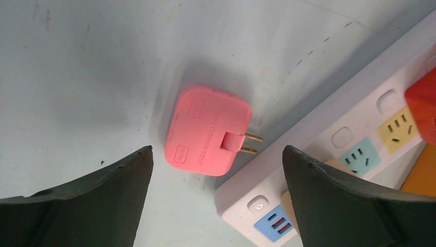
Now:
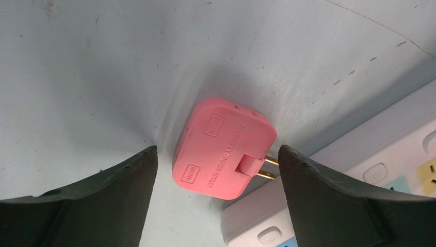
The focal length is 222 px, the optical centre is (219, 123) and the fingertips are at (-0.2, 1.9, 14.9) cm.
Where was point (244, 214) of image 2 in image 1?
[234, 188]
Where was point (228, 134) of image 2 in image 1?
[209, 115]
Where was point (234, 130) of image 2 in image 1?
[214, 111]
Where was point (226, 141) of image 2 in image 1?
[209, 121]
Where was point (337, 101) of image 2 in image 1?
[302, 78]
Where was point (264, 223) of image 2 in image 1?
[251, 192]
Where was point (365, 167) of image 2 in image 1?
[331, 132]
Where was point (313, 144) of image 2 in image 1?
[288, 119]
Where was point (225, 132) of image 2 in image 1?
[206, 113]
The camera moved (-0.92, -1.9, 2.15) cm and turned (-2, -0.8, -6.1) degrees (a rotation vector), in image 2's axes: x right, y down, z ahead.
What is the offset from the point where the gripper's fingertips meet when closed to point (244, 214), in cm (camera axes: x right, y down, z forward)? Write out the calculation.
In image 1: (234, 188)
Lens distortion: small
Corrected for the turn = (234, 188) rotated by (2, 0.8, 6.1) degrees = (230, 181)
Shift in y = 181 - 214 = -33 px
Pixels from centre = 181 - 123 = 58 px
Depth = (focal length * move down - pixels from centre * move ahead) / shift = (222 * (-1.9) - 58 * 2.15) / (-33) = (-421.8 - 124.7) / (-33) = -546.5 / (-33) = 16.6 cm
Right of the camera = (x - centre x) * depth / focal length = (244 - 219) * 16.6 / 222 = 1.9 cm
Down from the camera = (y - centre y) * depth / focal length = (214 - 123) * 16.6 / 222 = 6.8 cm
Offset = (right, down, depth) - fingertips = (1.9, 6.8, 16.6) - (-0.2, 1.9, 14.9) = (2.1, 4.9, 1.7) cm
Would the fingertips close on that exact spot? no
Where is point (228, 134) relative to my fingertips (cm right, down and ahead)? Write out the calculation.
In image 1: (209, 115)
Lens distortion: small
Corrected for the turn = (209, 115) rotated by (2, 0.8, 6.1) degrees = (213, 106)
Shift in y = 106 - 134 = -28 px
Pixels from centre = 106 - 123 = -17 px
Depth = (focal length * move down - pixels from centre * move ahead) / shift = (222 * (-1.9) - (-17) * 2.15) / (-28) = (-421.8 - (-36.55)) / (-28) = -385.25 / (-28) = 13.8 cm
Right of the camera = (x - centre x) * depth / focal length = (228 - 219) * 13.8 / 222 = 0.6 cm
Down from the camera = (y - centre y) * depth / focal length = (134 - 123) * 13.8 / 222 = 0.7 cm
Offset = (right, down, depth) - fingertips = (0.6, 0.7, 13.8) - (-0.2, 1.9, 14.9) = (0.8, -1.2, -1.1) cm
Would the fingertips close on that exact spot? maybe
